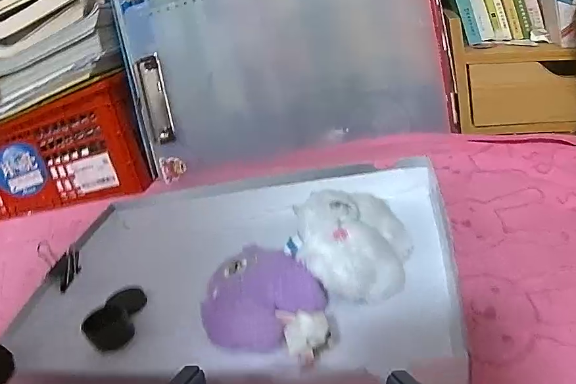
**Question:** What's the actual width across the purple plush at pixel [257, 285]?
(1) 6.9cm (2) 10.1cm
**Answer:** 1

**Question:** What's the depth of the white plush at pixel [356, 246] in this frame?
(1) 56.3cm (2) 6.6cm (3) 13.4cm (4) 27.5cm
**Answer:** 4

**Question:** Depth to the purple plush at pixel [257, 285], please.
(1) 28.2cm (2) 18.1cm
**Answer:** 1

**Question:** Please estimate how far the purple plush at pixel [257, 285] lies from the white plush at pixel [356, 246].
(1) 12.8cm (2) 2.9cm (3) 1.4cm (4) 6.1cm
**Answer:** 4

